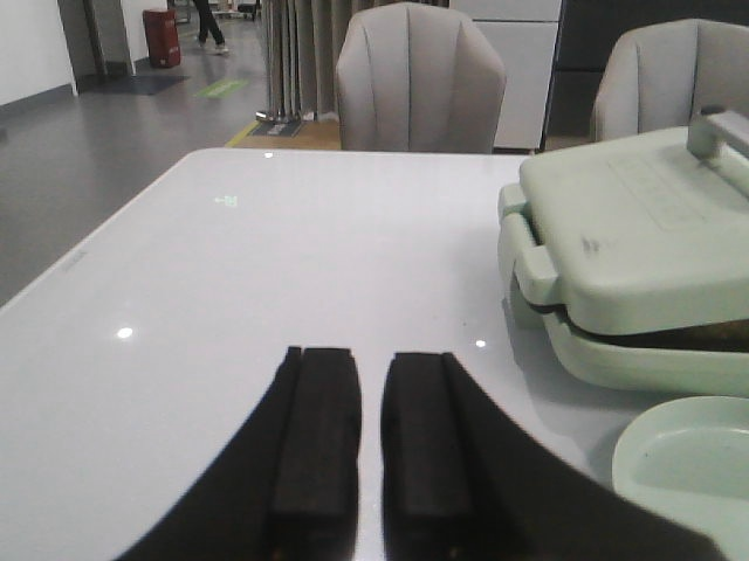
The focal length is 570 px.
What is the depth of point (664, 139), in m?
0.50
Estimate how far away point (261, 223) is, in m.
0.65
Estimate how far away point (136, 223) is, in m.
0.65
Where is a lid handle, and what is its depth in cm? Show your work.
Location: (716, 125)
Edge pixels: (717, 105), (717, 153)
Size in the image = 153 - 105 = 48 px
Actual size ~ 3.6 cm
Distance = focal length * actual size / size in the image = 570 * 3.6 / 48 = 42.8 cm
